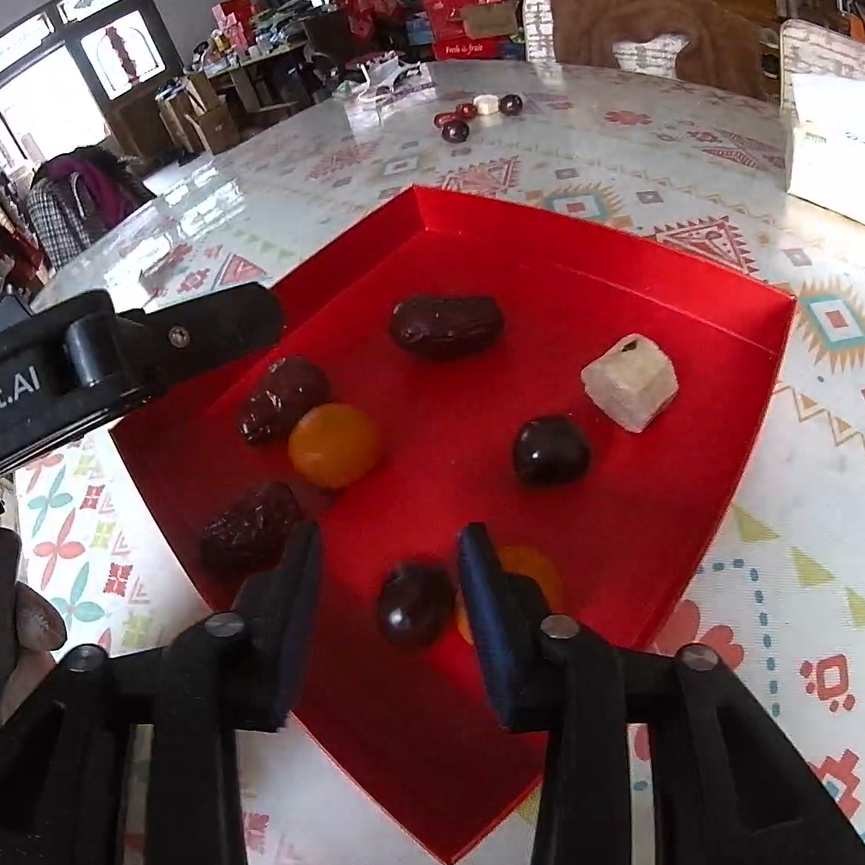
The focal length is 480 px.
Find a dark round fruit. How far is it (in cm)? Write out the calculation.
Location: (551, 450)
Edges: (551, 415), (551, 484)
Span in the image = 484 - 415 = 69 px
Physical span ≈ 2.4 cm
Distance from the camera = focal length * physical span / span in the image = 480 * 2.4 / 69 = 16.7 cm
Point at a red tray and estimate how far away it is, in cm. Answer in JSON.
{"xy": [413, 731], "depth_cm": 12.6}
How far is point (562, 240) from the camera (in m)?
0.228
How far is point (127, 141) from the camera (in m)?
3.638
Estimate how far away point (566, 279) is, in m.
0.234
